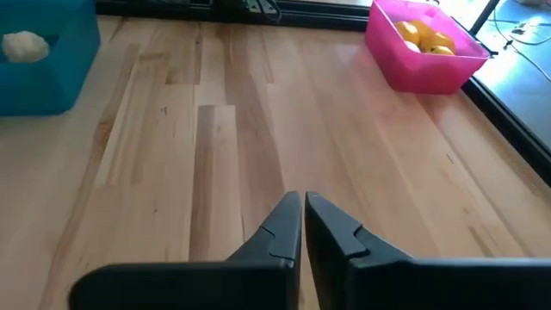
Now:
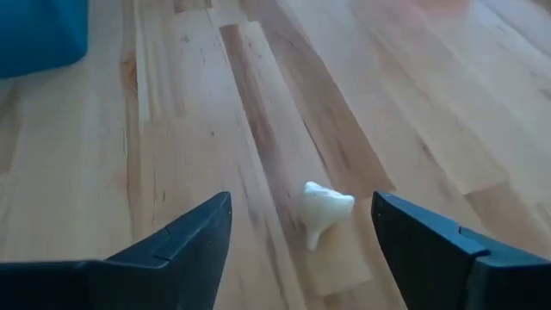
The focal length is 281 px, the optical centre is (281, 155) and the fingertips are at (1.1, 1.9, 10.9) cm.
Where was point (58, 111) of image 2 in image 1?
[25, 158]
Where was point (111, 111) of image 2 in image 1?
[72, 168]
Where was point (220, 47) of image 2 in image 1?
[193, 125]
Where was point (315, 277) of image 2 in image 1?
out of view
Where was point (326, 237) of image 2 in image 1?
out of view
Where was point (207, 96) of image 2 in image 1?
[164, 171]
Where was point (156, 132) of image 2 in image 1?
[105, 197]
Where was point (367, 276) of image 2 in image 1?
out of view
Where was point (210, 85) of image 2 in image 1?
[170, 161]
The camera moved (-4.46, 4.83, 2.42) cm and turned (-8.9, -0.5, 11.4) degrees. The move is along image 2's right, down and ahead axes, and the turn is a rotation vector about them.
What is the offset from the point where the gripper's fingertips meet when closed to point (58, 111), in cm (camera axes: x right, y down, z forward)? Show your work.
Match in image 1: (25, 158)
Lens distortion: small
With the camera's turn undone = (25, 158) rotated by (8.9, 0.5, -11.4) degrees = (32, 165)
Parallax in y = 165 − 111 = 54 px
Pixels from centre = 165 − 155 = 10 px
Depth = (focal length × move down − pixels from centre × move ahead) ÷ parallax = (281 × 4.83 − 10 × 2.42) ÷ 54 = (1357.23 − 24.2) ÷ 54 = 1333.03 ÷ 54 = 24.7 cm
Right of the camera ≈ -19.9 cm
Down from the camera ≈ -4.0 cm
From the fingertips = (right, down, depth) − fingertips = (-19.9, -4.0, 24.7) − (1.1, 1.9, 10.9) = (-21.0, -5.9, 13.8) cm
Between the fingers? no
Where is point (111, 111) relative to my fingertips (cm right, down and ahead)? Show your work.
Match in image 1: (72, 168)
Lens distortion: small
With the camera's turn undone = (72, 168) rotated by (8.9, 0.5, -11.4) degrees = (79, 165)
Parallax in y = 165 − 111 = 54 px
Pixels from centre = 165 − 155 = 10 px
Depth = (focal length × move down − pixels from centre × move ahead) ÷ parallax = (281 × 4.83 − 10 × 2.42) ÷ 54 = (1357.23 − 24.2) ÷ 54 = 1333.03 ÷ 54 = 24.7 cm
Right of the camera ≈ -15.1 cm
Down from the camera ≈ -4.0 cm
From the fingertips = (right, down, depth) − fingertips = (-15.1, -4.0, 24.7) − (1.1, 1.9, 10.9) = (-16.2, -5.9, 13.8) cm
Between the fingers? no
